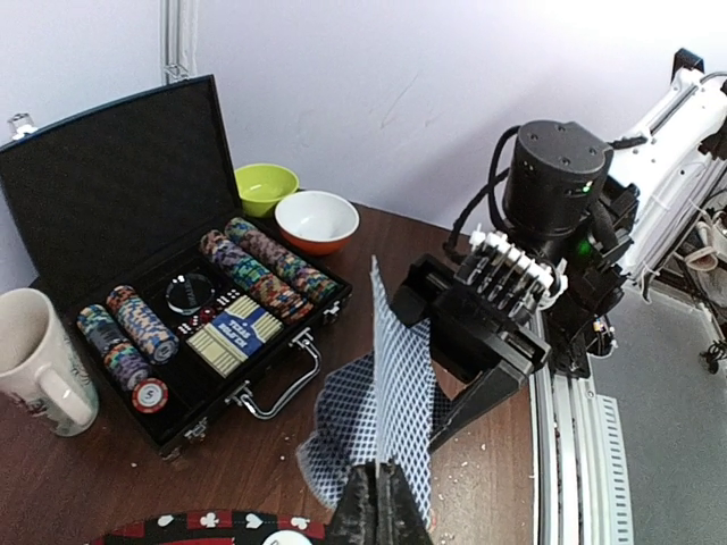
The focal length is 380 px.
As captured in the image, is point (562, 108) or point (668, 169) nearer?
point (668, 169)

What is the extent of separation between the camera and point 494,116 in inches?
22.20

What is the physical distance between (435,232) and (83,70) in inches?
24.70

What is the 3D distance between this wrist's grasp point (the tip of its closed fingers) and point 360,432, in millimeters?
62

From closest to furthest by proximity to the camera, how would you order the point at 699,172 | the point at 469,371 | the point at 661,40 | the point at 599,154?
the point at 599,154 → the point at 469,371 → the point at 699,172 → the point at 661,40

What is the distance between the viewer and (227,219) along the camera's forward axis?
1.651ft

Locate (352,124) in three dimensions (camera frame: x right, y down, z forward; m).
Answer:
(-0.038, -0.278, 0.627)

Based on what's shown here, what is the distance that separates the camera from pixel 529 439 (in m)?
0.404

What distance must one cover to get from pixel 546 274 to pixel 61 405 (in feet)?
1.065

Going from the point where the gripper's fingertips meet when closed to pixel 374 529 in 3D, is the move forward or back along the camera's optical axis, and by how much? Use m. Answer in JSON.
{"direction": "back", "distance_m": 0.027}

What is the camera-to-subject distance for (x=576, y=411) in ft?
1.446

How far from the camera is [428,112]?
0.586 m

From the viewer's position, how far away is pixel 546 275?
14.3cm

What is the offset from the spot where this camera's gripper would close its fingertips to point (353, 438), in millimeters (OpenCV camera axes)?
(-10, 13, 59)

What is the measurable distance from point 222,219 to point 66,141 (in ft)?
0.796

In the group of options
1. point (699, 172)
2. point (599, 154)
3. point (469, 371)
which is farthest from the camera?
point (699, 172)

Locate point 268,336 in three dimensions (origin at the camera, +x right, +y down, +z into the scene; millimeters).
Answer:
(-115, 57, 401)

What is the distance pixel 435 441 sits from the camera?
0.642 ft

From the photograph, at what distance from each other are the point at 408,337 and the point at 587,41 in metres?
0.560

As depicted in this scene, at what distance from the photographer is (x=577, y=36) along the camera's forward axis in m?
0.442

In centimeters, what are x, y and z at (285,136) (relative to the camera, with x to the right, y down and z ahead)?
(-16.6, -27.5, 66.8)

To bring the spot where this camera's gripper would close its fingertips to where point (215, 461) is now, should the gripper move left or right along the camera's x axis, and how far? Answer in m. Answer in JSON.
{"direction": "left", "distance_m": 0.155}

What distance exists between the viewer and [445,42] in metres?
0.501

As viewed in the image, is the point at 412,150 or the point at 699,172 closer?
the point at 699,172

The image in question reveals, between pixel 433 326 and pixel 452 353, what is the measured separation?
2.5 centimetres

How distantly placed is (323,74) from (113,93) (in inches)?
13.87

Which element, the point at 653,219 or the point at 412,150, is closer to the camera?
the point at 653,219
